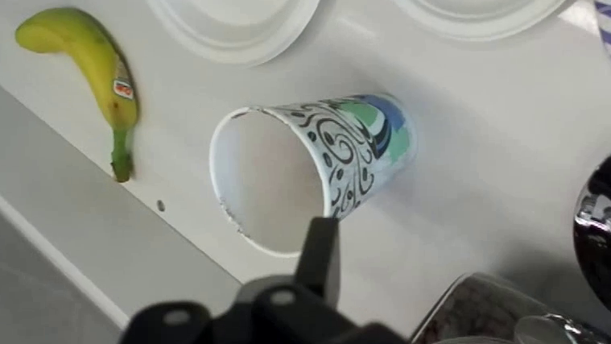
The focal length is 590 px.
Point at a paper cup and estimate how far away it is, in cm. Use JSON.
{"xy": [345, 151], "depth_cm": 32.1}
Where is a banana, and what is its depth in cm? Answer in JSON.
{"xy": [63, 28], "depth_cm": 54.1}
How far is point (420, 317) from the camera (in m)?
0.442
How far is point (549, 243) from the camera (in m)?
0.363
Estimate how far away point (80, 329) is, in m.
0.479
